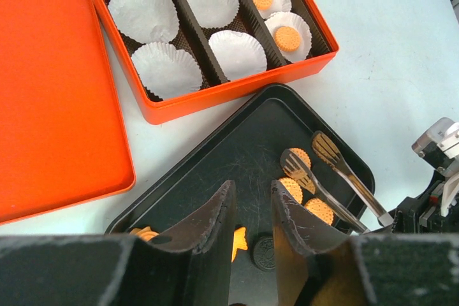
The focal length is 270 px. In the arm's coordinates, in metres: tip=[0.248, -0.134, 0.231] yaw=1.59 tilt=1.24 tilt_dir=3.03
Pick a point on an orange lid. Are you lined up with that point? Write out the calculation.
Orange lid: at (58, 162)
Spot straight below the gripper: (192, 222)
Offset right in the picture ≈ -0.157 m
Offset up in the picture ≈ 0.062 m
Picture right, in the arm's axes = (cos(yaw), sin(yaw)) = (cos(1.59), sin(1.59)) = (-0.019, 1.000)
Picture up, in the arm's axes = (-sin(yaw), cos(yaw)) = (-1.000, -0.019)
Move = offset right × picture right + offset up × picture up = -0.157 × (-0.019, 1.000) + 0.062 × (-1.000, -0.019) = (-0.059, -0.158) m
Goal = tip + move = (0.248, -0.134) + (-0.059, -0.158) = (0.189, -0.292) m
Distance to move = √((-0.059)² + (-0.158)²) = 0.169 m
Lined up (within 0.02 m)? 0.169 ≥ 0.02, so no
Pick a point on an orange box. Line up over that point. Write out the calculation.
Orange box: at (163, 111)
Spot straight below the gripper: (192, 222)
Offset right in the picture ≈ -0.051 m
Offset up in the picture ≈ 0.127 m
Picture right, in the arm's axes = (cos(yaw), sin(yaw)) = (cos(1.59), sin(1.59)) = (-0.019, 1.000)
Picture up, in the arm's axes = (-sin(yaw), cos(yaw)) = (-1.000, -0.019)
Move = offset right × picture right + offset up × picture up = -0.051 × (-0.019, 1.000) + 0.127 × (-1.000, -0.019) = (-0.126, -0.053) m
Goal = tip + move = (0.248, -0.134) + (-0.126, -0.053) = (0.122, -0.187) m
Distance to move = √((-0.126)² + (-0.053)²) = 0.137 m
Lined up before the move (within 0.02 m)? 0.137 ≥ 0.02, so no
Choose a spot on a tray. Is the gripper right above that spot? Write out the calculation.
Tray: at (271, 125)
Spot straight below the gripper: (192, 222)
Offset right in the picture ≈ 0.111 m
Offset up in the picture ≈ 0.148 m
Picture right, in the arm's axes = (cos(yaw), sin(yaw)) = (cos(1.59), sin(1.59)) = (-0.019, 1.000)
Picture up, in the arm's axes = (-sin(yaw), cos(yaw)) = (-1.000, -0.019)
Move = offset right × picture right + offset up × picture up = 0.111 × (-0.019, 1.000) + 0.148 × (-1.000, -0.019) = (-0.150, 0.108) m
Goal = tip + move = (0.248, -0.134) + (-0.150, 0.108) = (0.098, -0.026) m
Distance to move = √((-0.150)² + 0.108²) = 0.185 m
Lined up (within 0.02 m)? 0.185 ≥ 0.02, so no
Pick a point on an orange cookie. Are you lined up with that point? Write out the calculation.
Orange cookie: at (287, 36)
Spot straight below the gripper: (192, 222)
Offset right in the picture ≈ 0.137 m
Offset up in the picture ≈ 0.314 m
Picture right, in the arm's axes = (cos(yaw), sin(yaw)) = (cos(1.59), sin(1.59)) = (-0.019, 1.000)
Picture up, in the arm's axes = (-sin(yaw), cos(yaw)) = (-1.000, -0.019)
Move = offset right × picture right + offset up × picture up = 0.137 × (-0.019, 1.000) + 0.314 × (-1.000, -0.019) = (-0.317, 0.131) m
Goal = tip + move = (0.248, -0.134) + (-0.317, 0.131) = (-0.069, -0.003) m
Distance to move = √((-0.317)² + 0.131²) = 0.343 m
Lined up (within 0.02 m)? 0.343 ≥ 0.02, so no
